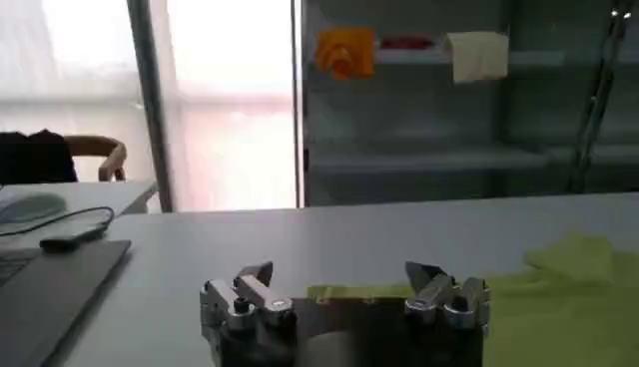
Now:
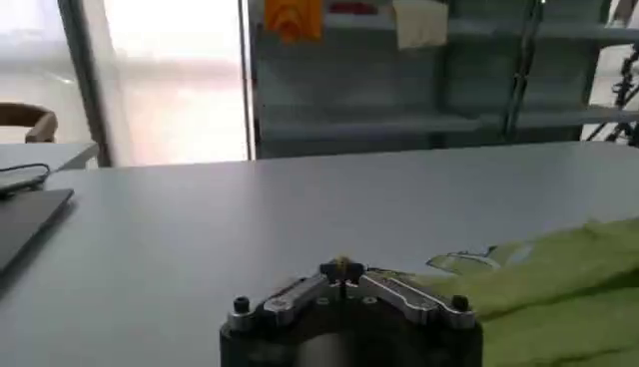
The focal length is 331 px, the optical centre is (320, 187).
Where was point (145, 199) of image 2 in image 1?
[195, 254]
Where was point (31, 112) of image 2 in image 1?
[104, 144]
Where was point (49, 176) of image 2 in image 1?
[112, 221]
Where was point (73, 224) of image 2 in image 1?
[127, 281]
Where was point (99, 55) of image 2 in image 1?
[165, 87]
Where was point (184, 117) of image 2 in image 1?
[237, 146]
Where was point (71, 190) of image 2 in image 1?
[129, 242]
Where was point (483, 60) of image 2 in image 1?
[549, 89]
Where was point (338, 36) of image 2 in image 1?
[391, 68]
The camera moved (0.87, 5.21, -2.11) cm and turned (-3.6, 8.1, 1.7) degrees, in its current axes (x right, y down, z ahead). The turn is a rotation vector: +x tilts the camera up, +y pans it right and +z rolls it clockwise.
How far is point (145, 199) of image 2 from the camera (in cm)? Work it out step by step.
Same point in image 1: (195, 254)
Lens distortion: small
Corrected for the turn = (195, 254) rotated by (3.6, -8.1, -1.7) degrees = (142, 241)
Shift in y = 241 - 199 = 42 px
Pixels from centre = 241 - 187 = 54 px
Depth = (focal length · move down - pixels from centre · move ahead) / shift = (331 · 5.21 - 54 · (-2.11)) / 42 = (1724.51 - (-113.94)) / 42 = 1838.45 / 42 = 43.8 cm
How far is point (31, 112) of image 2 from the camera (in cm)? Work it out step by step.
Same point in image 1: (104, 144)
Lens distortion: small
Corrected for the turn = (104, 144) rotated by (3.6, -8.1, -1.7) degrees = (25, 124)
Shift in y = 124 - 112 = 12 px
Pixels from centre = 124 - 187 = -63 px
Depth = (focal length · move down - pixels from centre · move ahead) / shift = (331 · 5.21 - (-63) · (-2.11)) / 12 = (1724.51 - 132.93) / 12 = 1591.58 / 12 = 132.6 cm
